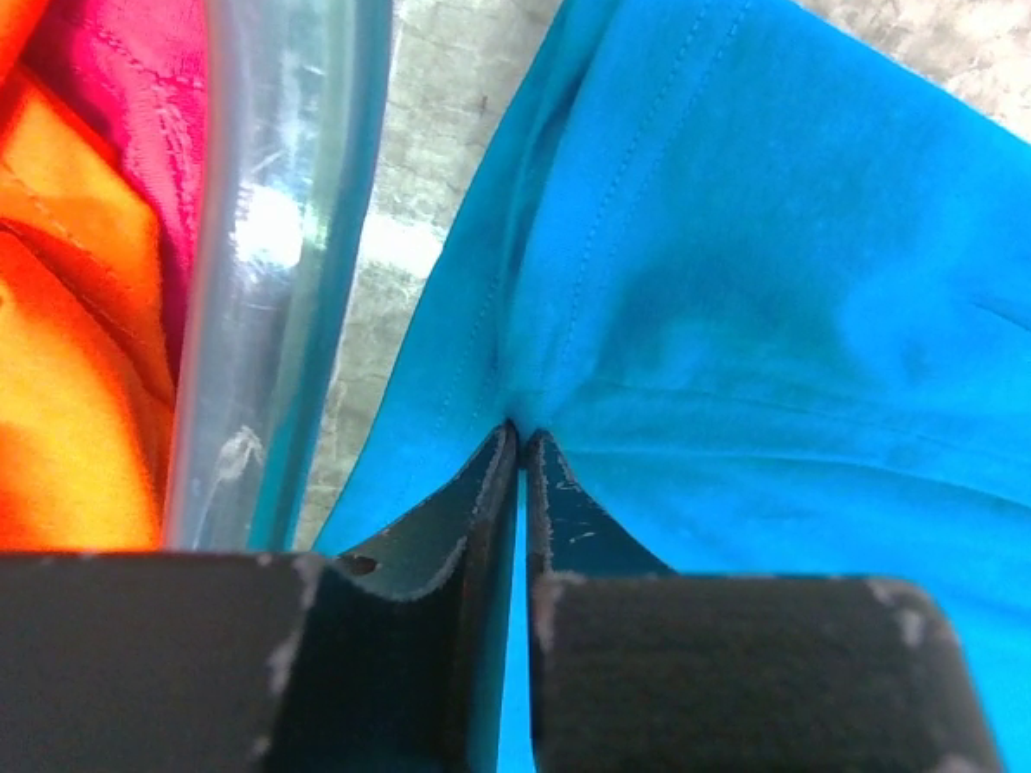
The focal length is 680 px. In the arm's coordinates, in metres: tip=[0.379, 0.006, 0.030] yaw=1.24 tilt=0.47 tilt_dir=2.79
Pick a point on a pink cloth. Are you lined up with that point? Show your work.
Pink cloth: at (116, 45)
Where the gripper would land: (525, 425)
Error right in the picture: about -0.065 m
Error up in the picture: about 0.079 m
Picture right, in the arm's axes = (cos(yaw), sin(yaw)) = (cos(1.24), sin(1.24)) = (0.325, 0.946)
Picture up, in the arm's axes = (-sin(yaw), cos(yaw)) = (-0.946, 0.325)
Move = error right * picture right + error up * picture up = -0.065 * (0.325, 0.946) + 0.079 * (-0.946, 0.325) = (-0.096, -0.036) m
Goal = tip + move = (0.379, 0.006) + (-0.096, -0.036) = (0.283, -0.030) m
Length of the move = sqrt((-0.096)^2 + (-0.036)^2) = 0.103 m
Lined up (within 0.02 m)? 0.103 >= 0.02, so no
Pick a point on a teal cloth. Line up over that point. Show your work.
Teal cloth: at (793, 301)
Where the gripper would land: (525, 425)
Error right in the picture: about 0.057 m
Error up in the picture: about 0.031 m
Picture right, in the arm's axes = (cos(yaw), sin(yaw)) = (cos(1.24), sin(1.24)) = (0.325, 0.946)
Picture up, in the arm's axes = (-sin(yaw), cos(yaw)) = (-0.946, 0.325)
Move = error right * picture right + error up * picture up = 0.057 * (0.325, 0.946) + 0.031 * (-0.946, 0.325) = (-0.011, 0.064) m
Goal = tip + move = (0.379, 0.006) + (-0.011, 0.064) = (0.368, 0.070) m
Length of the move = sqrt((-0.011)^2 + 0.064^2) = 0.065 m
Lined up before the move (within 0.02 m)? 0.065 >= 0.02, so no
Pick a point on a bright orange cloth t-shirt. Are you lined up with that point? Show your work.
Bright orange cloth t-shirt: at (87, 384)
Where the gripper would land: (525, 425)
Error right in the picture: about -0.068 m
Error up in the picture: about 0.029 m
Picture right, in the arm's axes = (cos(yaw), sin(yaw)) = (cos(1.24), sin(1.24)) = (0.325, 0.946)
Picture up, in the arm's axes = (-sin(yaw), cos(yaw)) = (-0.946, 0.325)
Move = error right * picture right + error up * picture up = -0.068 * (0.325, 0.946) + 0.029 * (-0.946, 0.325) = (-0.050, -0.055) m
Goal = tip + move = (0.379, 0.006) + (-0.050, -0.055) = (0.329, -0.049) m
Length of the move = sqrt((-0.050)^2 + (-0.055)^2) = 0.074 m
Lined up (within 0.02 m)? 0.074 >= 0.02, so no
